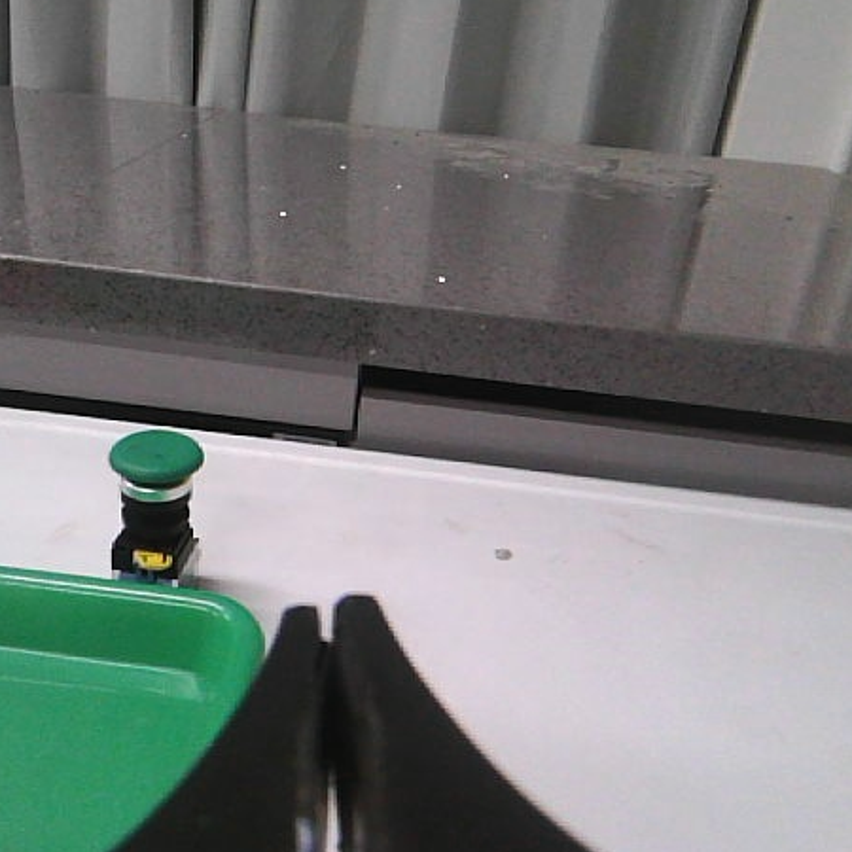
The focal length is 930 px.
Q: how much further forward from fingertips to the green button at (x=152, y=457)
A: ~24.9 cm
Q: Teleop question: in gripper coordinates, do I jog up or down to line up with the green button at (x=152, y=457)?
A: down
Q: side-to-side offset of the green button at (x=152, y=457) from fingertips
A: 7.3 cm left
